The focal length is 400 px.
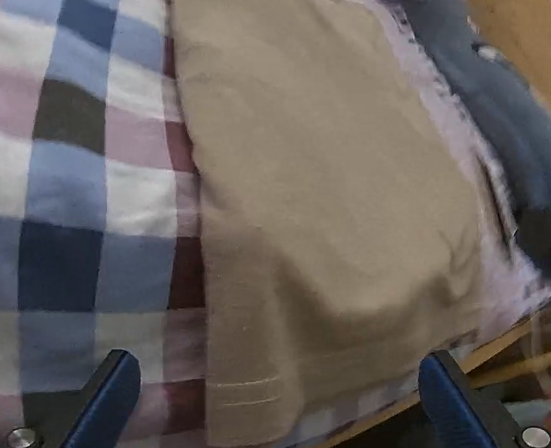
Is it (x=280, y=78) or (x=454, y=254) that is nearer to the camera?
(x=280, y=78)

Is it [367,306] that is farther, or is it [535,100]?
[535,100]

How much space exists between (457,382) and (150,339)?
0.10 metres

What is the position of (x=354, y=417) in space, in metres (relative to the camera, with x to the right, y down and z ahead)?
(0.046, 0.112, 0.211)

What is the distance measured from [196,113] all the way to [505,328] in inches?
17.93

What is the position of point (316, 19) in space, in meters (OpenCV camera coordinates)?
(0.028, -0.141, 0.249)

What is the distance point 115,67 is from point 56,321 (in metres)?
0.10

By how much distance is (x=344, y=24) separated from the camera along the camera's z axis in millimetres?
287

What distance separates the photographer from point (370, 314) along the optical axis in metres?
0.17

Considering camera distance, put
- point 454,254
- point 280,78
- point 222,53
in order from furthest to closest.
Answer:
point 454,254 → point 280,78 → point 222,53

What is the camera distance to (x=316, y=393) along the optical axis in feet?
0.53

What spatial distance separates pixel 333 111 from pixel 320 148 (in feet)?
0.12

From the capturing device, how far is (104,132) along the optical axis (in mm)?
123

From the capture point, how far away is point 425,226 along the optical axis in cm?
24.7

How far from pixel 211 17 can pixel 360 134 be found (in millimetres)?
110

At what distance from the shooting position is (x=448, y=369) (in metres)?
0.10

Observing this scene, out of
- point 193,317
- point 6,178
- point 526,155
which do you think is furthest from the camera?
point 526,155

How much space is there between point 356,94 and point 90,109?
0.18 meters

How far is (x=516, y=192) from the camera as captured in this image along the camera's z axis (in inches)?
24.18

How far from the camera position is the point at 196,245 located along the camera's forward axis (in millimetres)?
134

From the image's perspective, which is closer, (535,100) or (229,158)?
(229,158)

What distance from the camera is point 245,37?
18.1 centimetres

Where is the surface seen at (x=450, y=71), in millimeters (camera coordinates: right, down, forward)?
(373, -333, 757)
